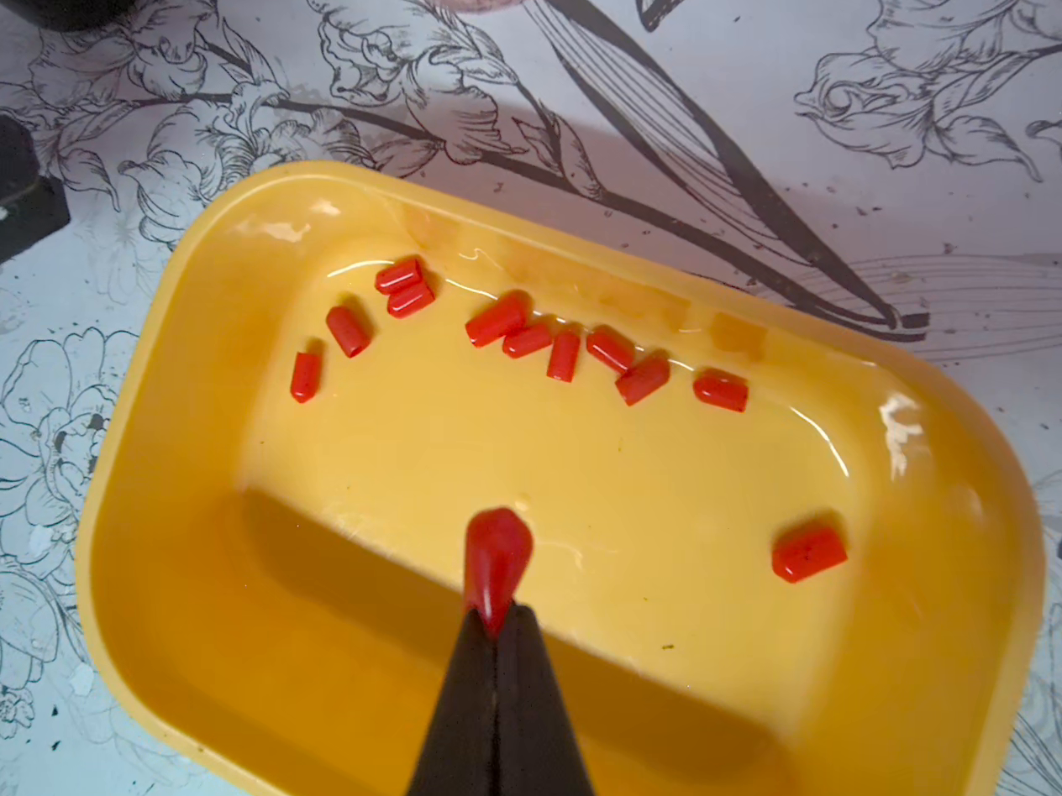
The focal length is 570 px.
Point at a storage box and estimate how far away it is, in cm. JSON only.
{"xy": [140, 436], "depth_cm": 17.7}
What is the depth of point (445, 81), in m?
0.235
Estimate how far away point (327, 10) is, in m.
0.246
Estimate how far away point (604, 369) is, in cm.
21.2
